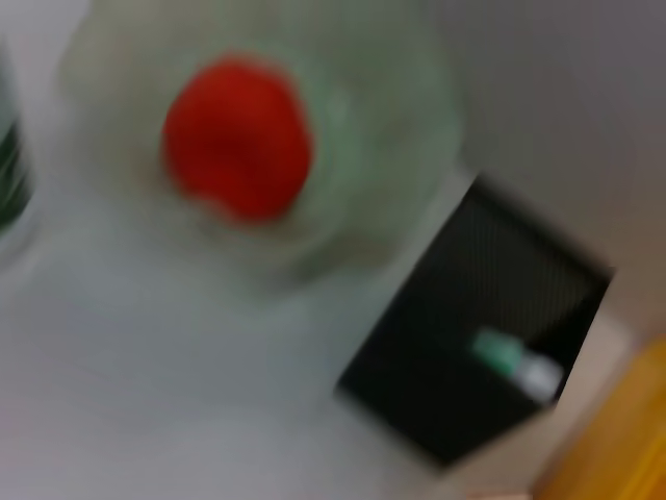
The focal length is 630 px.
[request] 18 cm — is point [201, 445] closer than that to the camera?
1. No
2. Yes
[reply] 1
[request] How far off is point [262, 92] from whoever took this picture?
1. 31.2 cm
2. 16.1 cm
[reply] 1
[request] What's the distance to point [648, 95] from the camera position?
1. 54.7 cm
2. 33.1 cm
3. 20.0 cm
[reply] 2
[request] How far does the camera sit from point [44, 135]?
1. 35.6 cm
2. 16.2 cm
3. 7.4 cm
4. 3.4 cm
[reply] 1
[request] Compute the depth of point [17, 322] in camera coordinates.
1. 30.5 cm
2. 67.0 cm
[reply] 1
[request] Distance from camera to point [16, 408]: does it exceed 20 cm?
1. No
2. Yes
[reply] 2
